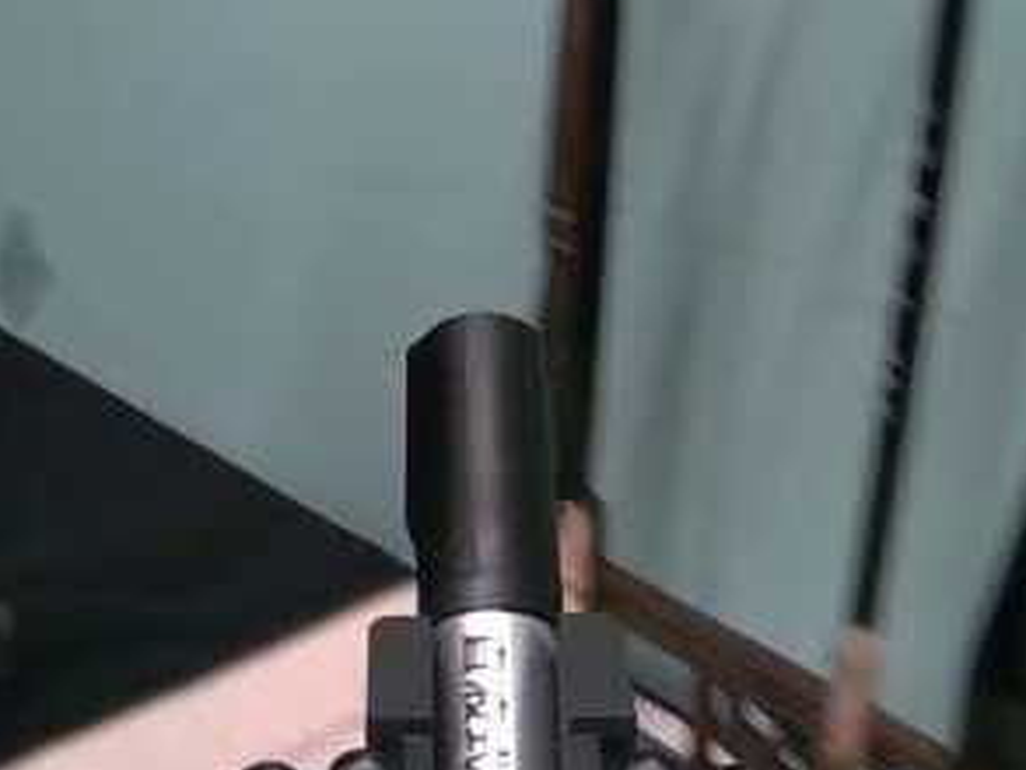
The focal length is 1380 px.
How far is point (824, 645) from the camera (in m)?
0.456
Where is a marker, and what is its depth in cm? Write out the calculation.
Position in the image: (481, 589)
Endpoints: (433, 628), (555, 623)
Apparent size = √((555 - 433)² + (628 - 623)²) = 122 px
Actual size ≈ 1.4 cm
Depth = focal length · actual size / apparent size = 1380 · 1.4 / 122 = 15.8 cm
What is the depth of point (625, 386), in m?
0.503
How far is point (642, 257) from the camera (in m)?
0.489
